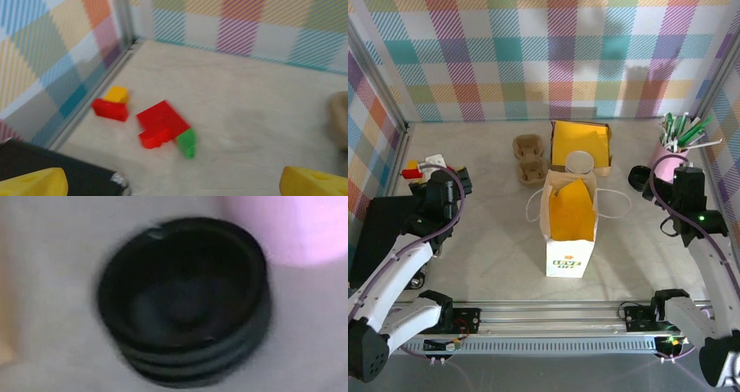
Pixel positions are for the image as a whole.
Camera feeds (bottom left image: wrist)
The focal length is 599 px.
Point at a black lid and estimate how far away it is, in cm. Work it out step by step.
Pixel: (183, 301)
Edge pixels: (116, 344), (263, 255)
Size in pixels = √((263 − 116)² + (344 − 255)²) = 172 px
Physical size ≈ 8.5 cm
Distance = focal length × physical size ÷ size in pixels = 599 × 8.5 ÷ 172 = 29.6 cm
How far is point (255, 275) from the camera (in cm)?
29.6
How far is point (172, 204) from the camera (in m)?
0.376
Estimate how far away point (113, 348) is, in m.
0.344
